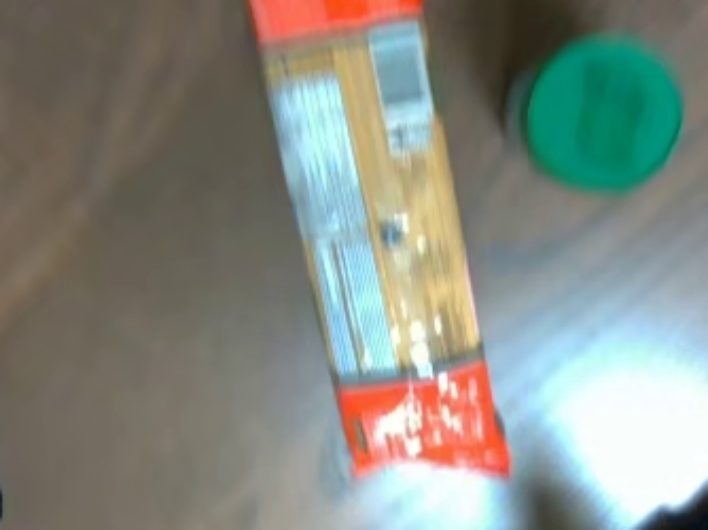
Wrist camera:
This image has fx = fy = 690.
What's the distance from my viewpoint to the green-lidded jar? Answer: 28.6 cm
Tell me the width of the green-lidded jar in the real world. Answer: 6.7 cm
